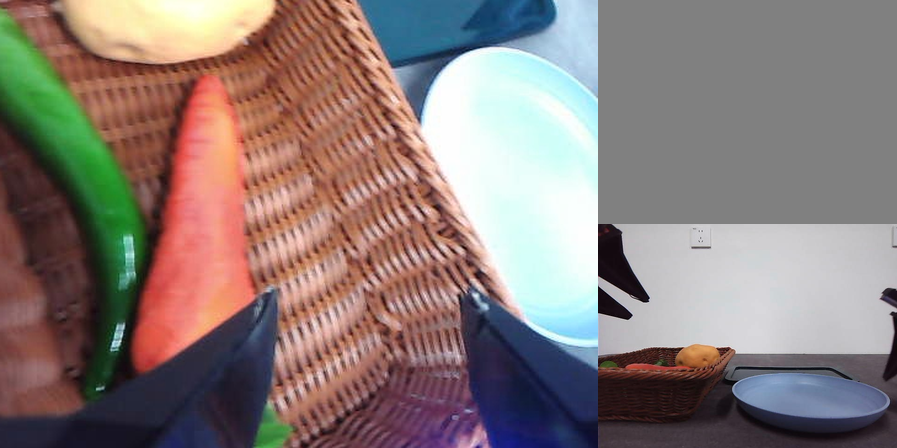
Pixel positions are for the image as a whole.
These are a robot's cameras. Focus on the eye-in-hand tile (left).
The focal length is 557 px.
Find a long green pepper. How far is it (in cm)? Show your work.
Location: (73, 162)
Endpoints: (2, 8), (127, 343)
Span in the image = √((127 − 2)² + (343 − 8)²) = 358 px
True span ≈ 13.7 cm
Depth = focal length × true span / span in the image = 557 × 13.7 / 358 = 21.3 cm
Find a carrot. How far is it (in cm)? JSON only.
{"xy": [196, 245], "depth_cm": 21.5}
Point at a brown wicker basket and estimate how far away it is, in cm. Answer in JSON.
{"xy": [338, 232], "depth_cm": 28.0}
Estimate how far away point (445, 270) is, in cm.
25.9
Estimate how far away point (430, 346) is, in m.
0.267
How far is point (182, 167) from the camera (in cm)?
23.4
